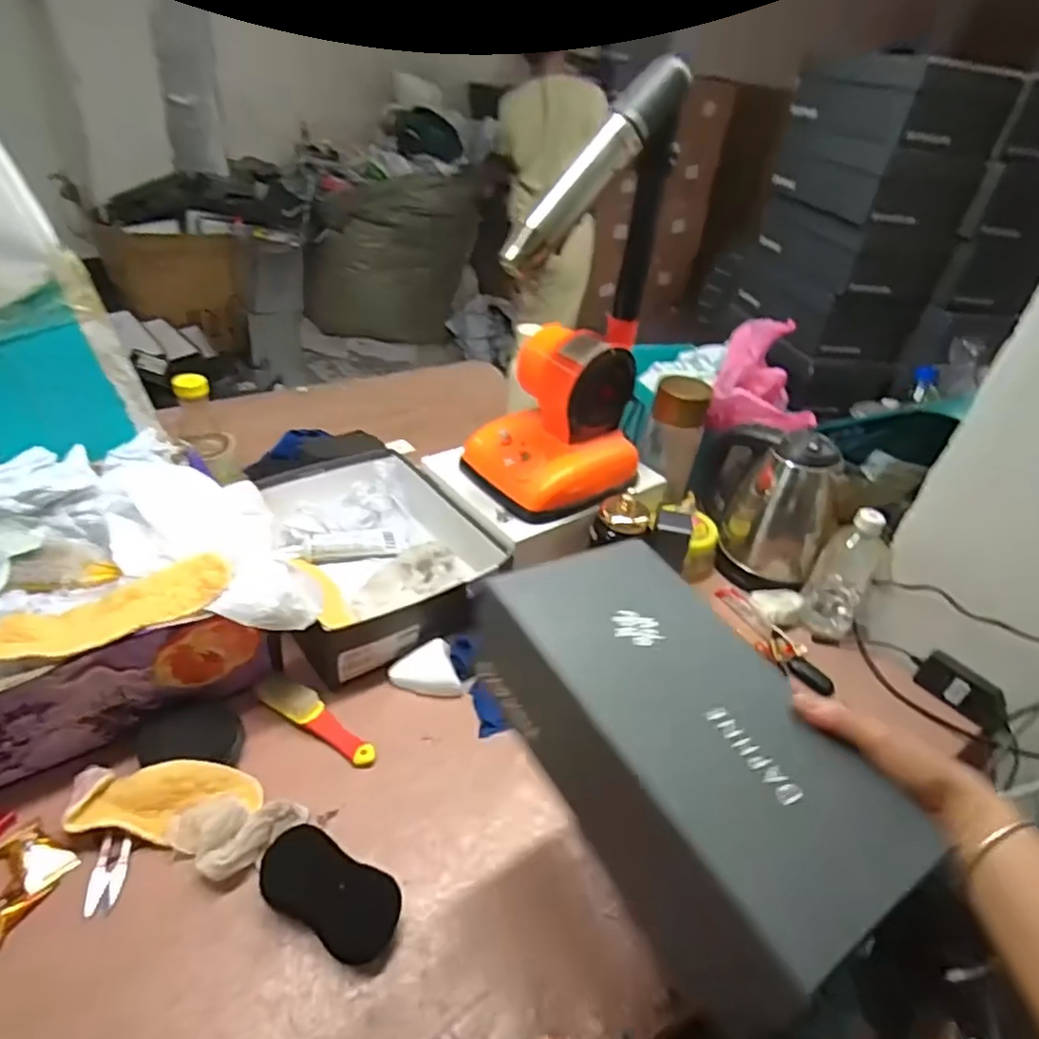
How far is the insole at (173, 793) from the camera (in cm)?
61.1
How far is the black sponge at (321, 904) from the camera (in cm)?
56.5
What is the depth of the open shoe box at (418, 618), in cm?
88.5
